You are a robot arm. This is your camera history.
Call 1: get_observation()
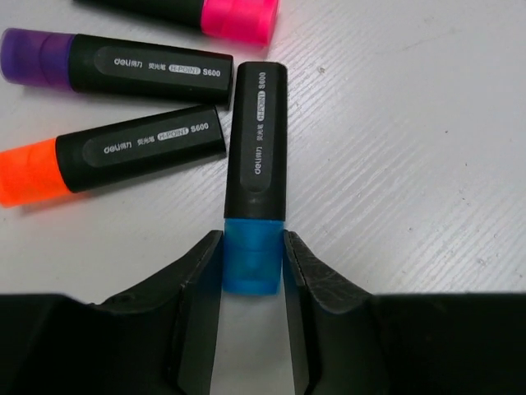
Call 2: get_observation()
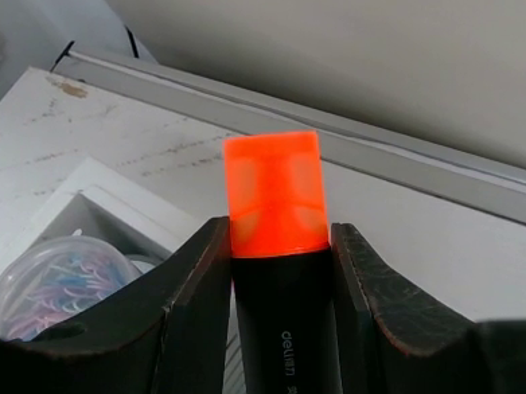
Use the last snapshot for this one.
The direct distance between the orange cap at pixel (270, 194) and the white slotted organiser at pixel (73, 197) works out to 14.0 cm.
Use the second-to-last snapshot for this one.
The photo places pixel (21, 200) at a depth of 14.4 cm.
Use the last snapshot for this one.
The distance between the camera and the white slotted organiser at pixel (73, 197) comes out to 24.2 cm.
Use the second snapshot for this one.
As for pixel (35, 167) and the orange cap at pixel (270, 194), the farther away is pixel (35, 167).
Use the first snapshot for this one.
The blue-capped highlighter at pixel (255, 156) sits 13.9 cm from the camera.
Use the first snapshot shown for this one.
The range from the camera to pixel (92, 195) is 15.4 cm.
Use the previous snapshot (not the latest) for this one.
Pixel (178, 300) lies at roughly 7.4 cm from the camera.
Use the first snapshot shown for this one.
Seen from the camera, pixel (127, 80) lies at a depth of 14.4 cm.
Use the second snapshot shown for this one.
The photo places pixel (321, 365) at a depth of 13.2 cm.
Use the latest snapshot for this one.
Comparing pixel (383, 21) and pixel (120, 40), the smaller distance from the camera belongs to pixel (383, 21).
